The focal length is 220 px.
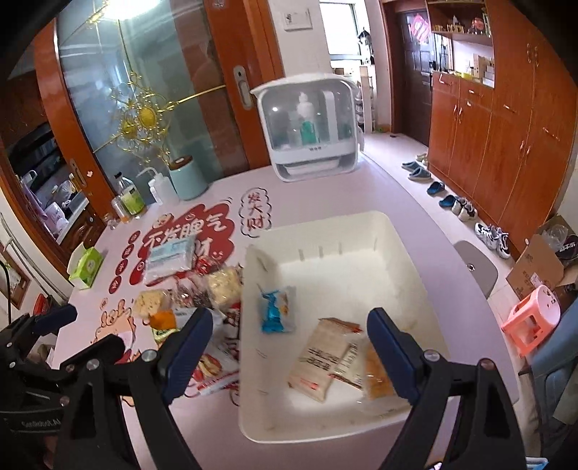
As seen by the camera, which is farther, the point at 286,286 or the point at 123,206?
the point at 123,206

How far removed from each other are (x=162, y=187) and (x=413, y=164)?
217.2 cm

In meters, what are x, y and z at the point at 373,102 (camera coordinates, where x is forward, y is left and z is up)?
(2.443, -1.185, 2.066)

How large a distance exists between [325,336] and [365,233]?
0.639 ft

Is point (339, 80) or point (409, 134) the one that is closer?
point (339, 80)

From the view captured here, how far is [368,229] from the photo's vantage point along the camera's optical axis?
1.242ft

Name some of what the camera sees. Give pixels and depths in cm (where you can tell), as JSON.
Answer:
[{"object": "grey chair", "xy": [477, 268], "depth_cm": 63.1}, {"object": "beige packet", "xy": [323, 359], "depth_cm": 27.8}, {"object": "blue packet", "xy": [277, 309], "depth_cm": 33.6}, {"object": "white plastic bin", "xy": [401, 251], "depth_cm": 30.3}, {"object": "orange-filled clear packet", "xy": [375, 372]}]

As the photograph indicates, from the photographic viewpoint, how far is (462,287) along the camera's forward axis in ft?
1.017

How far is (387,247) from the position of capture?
358mm

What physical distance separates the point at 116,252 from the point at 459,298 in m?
0.936

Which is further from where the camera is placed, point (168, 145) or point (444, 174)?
point (444, 174)

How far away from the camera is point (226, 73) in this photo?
512 mm

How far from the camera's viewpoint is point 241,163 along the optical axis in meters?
0.770

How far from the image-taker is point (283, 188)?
2.036 ft

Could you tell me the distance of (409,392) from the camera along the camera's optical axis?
0.061 m

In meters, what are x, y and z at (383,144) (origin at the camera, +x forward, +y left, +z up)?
(2.377, -1.186, 1.315)

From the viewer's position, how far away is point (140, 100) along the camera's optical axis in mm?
496

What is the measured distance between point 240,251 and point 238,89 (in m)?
0.523
